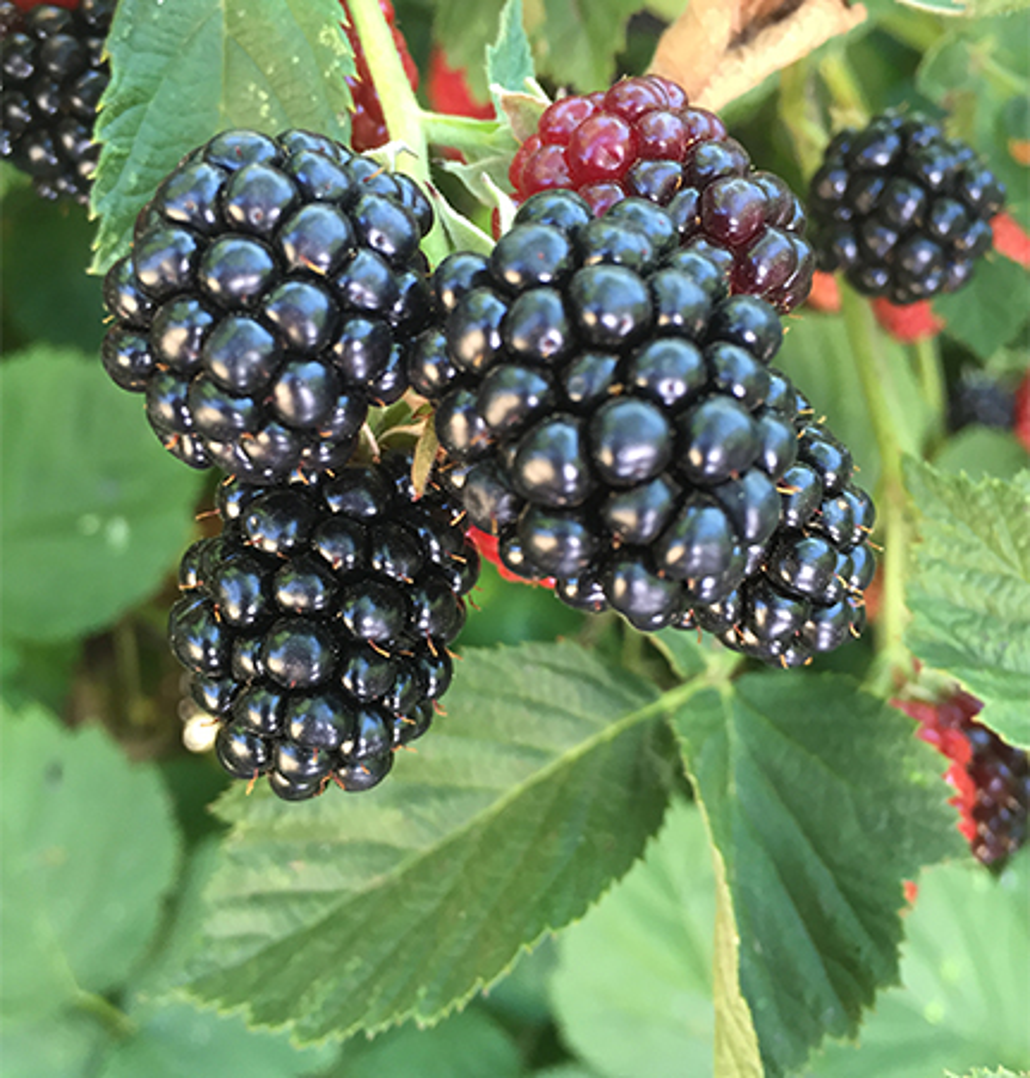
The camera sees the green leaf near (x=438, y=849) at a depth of 9.8 centimetres.
